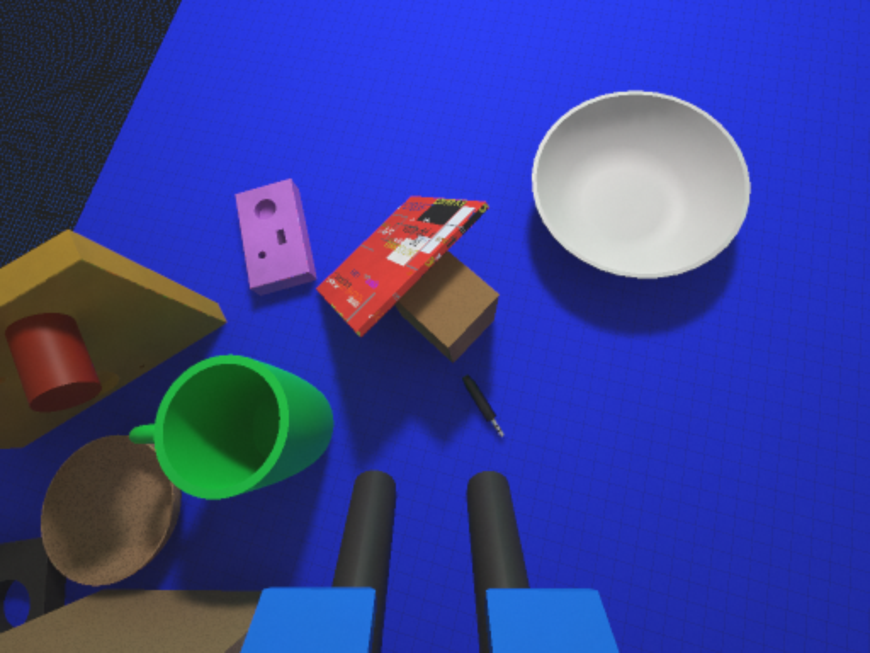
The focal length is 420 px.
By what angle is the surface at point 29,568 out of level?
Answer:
0°
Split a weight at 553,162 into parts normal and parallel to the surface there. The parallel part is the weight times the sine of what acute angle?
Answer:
51°
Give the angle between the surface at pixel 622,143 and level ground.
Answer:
37°
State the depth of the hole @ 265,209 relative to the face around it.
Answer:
0.9 cm
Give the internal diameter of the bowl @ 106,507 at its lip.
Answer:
9.3 cm
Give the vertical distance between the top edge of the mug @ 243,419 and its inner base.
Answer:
8.8 cm
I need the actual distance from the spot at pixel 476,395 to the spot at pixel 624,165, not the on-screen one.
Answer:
21.8 cm
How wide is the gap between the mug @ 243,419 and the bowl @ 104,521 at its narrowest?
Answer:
1.7 cm
